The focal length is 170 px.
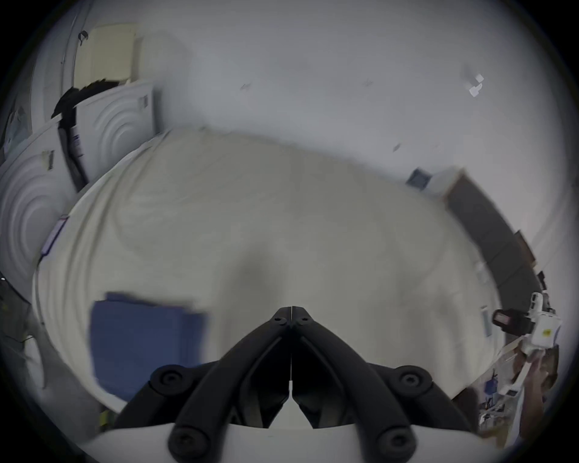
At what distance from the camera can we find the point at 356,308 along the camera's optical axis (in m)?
0.322

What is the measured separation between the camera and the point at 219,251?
343mm

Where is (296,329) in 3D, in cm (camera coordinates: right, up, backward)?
(0.4, -5.1, -8.1)

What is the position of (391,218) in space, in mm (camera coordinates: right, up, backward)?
(396, 53, -598)

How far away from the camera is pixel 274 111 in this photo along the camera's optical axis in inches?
31.27

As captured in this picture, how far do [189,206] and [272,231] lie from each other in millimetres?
233

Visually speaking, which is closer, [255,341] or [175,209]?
[255,341]

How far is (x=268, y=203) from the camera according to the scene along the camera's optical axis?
478 mm

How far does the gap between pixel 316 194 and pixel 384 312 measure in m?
0.415

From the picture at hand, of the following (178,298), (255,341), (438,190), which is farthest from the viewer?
(438,190)

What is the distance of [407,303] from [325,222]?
320 mm

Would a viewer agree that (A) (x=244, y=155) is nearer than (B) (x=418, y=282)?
No

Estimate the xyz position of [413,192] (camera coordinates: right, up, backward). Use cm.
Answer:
(81.0, 25.3, -91.9)

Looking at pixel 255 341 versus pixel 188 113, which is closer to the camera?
pixel 255 341

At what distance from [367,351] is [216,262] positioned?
1.150 feet

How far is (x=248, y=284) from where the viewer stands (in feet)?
1.027

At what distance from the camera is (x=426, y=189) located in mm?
1073

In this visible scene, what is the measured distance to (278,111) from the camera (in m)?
0.794

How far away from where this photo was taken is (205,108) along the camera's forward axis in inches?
29.77

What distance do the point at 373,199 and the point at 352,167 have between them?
0.321m

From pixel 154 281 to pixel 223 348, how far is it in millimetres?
183

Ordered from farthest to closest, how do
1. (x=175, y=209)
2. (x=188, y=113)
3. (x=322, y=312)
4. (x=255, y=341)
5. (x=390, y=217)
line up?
(x=188, y=113) > (x=390, y=217) > (x=175, y=209) > (x=322, y=312) > (x=255, y=341)

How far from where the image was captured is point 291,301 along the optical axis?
308 mm
